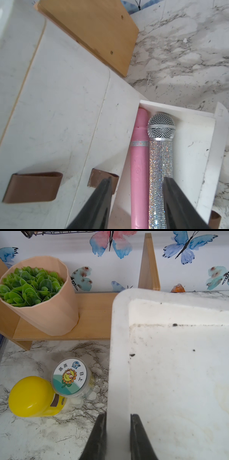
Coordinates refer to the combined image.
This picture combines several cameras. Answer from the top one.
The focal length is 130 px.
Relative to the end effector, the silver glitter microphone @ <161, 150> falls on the right.
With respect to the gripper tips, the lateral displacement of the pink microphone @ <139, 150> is 9 mm to the right.
